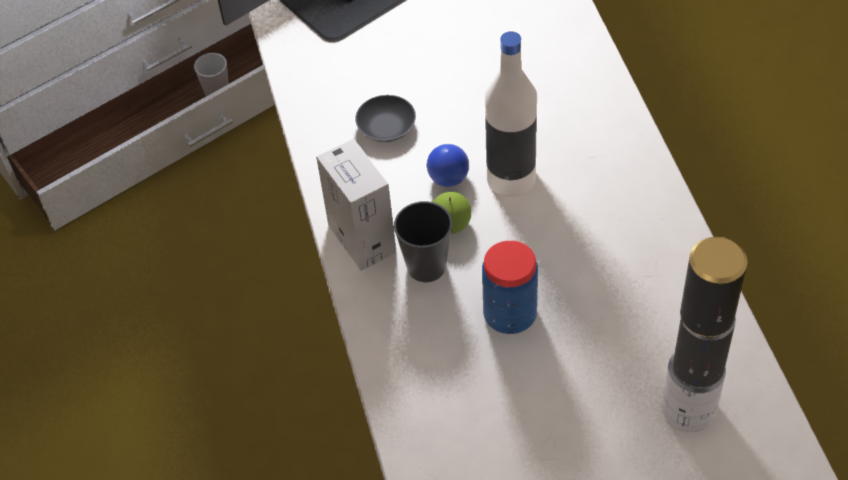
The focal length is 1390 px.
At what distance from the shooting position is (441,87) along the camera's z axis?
2267 mm

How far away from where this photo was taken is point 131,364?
2.763 metres

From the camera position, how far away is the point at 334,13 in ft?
7.769

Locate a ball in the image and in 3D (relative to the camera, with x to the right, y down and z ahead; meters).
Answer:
[447,165], at (0.035, -0.112, 2.091)

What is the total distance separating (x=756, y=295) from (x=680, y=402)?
3.375 ft

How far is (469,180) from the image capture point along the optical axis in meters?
2.148

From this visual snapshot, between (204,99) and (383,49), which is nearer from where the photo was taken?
(383,49)

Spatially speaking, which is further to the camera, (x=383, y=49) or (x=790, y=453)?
(x=383, y=49)

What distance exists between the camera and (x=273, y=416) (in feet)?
8.779

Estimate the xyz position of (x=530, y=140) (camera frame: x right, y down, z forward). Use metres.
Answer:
(0.156, -0.146, 2.037)

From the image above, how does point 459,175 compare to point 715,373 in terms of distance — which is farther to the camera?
point 459,175

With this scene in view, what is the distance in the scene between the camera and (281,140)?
3095mm

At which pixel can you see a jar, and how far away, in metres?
(510, 287), 1.884 metres

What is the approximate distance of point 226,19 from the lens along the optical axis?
2.246m

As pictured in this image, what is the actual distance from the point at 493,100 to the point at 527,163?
5.49 inches

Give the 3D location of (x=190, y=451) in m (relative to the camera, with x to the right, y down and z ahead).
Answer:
(-0.443, 0.401, 2.640)

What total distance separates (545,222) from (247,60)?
4.398 ft

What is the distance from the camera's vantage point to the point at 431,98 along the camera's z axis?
88.72 inches

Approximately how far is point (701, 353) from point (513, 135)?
46.6cm
